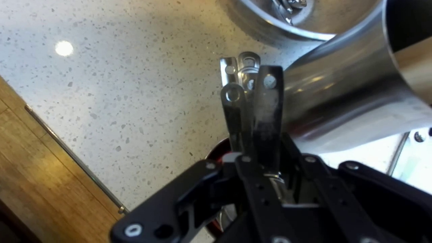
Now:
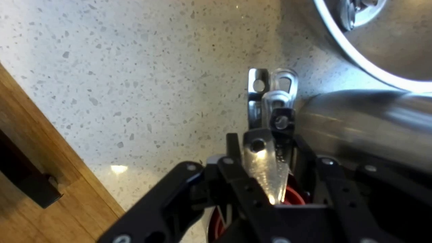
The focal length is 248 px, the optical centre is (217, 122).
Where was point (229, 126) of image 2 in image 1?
[210, 119]
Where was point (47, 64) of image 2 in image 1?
[56, 93]
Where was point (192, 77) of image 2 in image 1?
[170, 84]
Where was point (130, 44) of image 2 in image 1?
[118, 69]
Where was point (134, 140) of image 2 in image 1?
[130, 143]
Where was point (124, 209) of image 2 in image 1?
[127, 207]
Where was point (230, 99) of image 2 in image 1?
[206, 97]
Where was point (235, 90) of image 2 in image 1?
[208, 89]
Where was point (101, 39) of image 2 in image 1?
[96, 69]
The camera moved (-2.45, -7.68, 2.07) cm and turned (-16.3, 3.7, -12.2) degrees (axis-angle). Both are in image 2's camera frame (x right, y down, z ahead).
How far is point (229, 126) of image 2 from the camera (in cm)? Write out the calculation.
Match in image 1: (210, 119)
Lens distortion: small
Without the rotation = (210, 119) rotated by (16.3, -3.7, 12.2) degrees = (202, 43)
Parallax in y = 43 - 126 = -83 px
Pixels from centre = 43 - 122 = -79 px
Depth = (focal length * move down - pixels from centre * move ahead) / parallax = (248 * (-7.68) - (-79) * 2.07) / (-83) = (-1904.64 - (-163.53)) / (-83) = -1741.11 / (-83) = 21.0 cm
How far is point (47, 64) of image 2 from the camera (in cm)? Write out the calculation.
Match in image 1: (56, 93)
Lens distortion: small
Without the rotation = (56, 93) rotated by (16.3, -3.7, 12.2) degrees = (33, -28)
Parallax in y = -28 - 64 = -92 px
Pixels from centre = -28 - 122 = -150 px
Depth = (focal length * move down - pixels from centre * move ahead) / parallax = (248 * (-7.68) - (-150) * 2.07) / (-92) = (-1904.64 - (-310.5)) / (-92) = -1594.14 / (-92) = 17.3 cm
